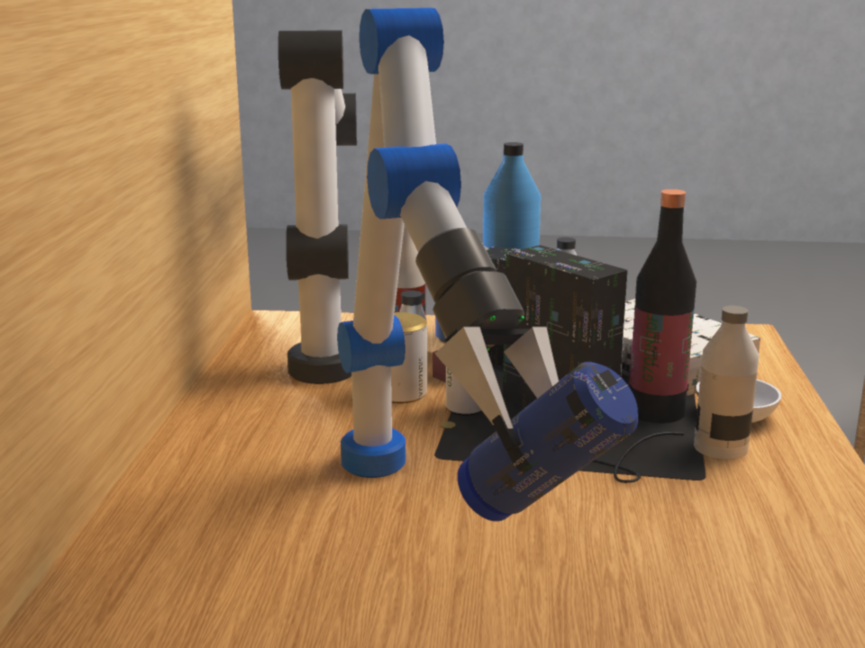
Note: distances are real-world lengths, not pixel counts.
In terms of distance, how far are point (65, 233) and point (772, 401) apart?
90.9 centimetres

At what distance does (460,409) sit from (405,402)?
0.290ft

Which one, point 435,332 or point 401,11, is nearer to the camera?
point 401,11

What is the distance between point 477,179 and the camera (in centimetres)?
491.1

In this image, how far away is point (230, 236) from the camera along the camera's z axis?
166.7 cm

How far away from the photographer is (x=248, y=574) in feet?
3.40

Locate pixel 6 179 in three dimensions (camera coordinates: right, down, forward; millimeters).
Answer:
(-384, -130, 937)

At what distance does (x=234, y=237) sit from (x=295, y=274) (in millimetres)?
284

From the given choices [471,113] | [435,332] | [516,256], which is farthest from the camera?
[471,113]

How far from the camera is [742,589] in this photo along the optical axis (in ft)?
3.32

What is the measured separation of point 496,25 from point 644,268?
3573 mm

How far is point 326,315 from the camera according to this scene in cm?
147.8

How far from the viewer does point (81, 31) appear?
108.6 cm

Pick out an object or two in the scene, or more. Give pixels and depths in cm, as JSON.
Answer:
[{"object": "bottle", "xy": [663, 319], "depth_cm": 131.8}]

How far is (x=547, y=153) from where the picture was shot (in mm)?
4837

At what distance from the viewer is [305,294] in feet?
4.83

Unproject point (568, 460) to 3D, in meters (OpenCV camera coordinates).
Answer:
(0.098, 0.098, 0.750)

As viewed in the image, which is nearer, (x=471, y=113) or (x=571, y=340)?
(x=571, y=340)
